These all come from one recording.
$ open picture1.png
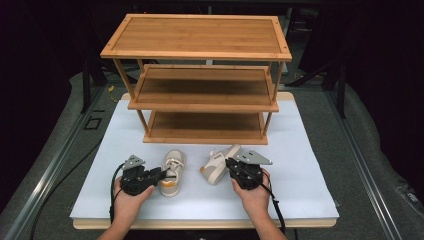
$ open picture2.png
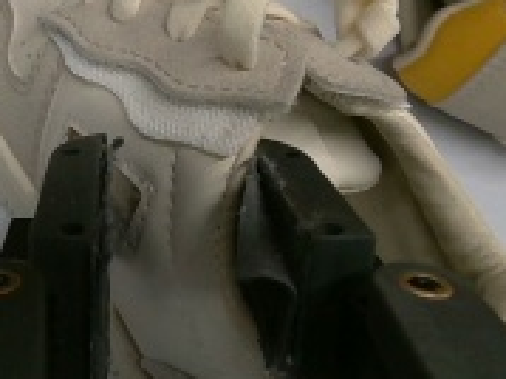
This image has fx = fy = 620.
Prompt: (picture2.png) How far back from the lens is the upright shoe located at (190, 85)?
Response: Approx. 0.096 meters

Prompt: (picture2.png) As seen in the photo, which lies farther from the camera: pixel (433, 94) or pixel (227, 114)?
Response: Pixel (433, 94)

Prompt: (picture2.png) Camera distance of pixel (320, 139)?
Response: Approx. 0.119 meters

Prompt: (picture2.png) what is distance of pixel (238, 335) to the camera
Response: Approx. 0.093 meters

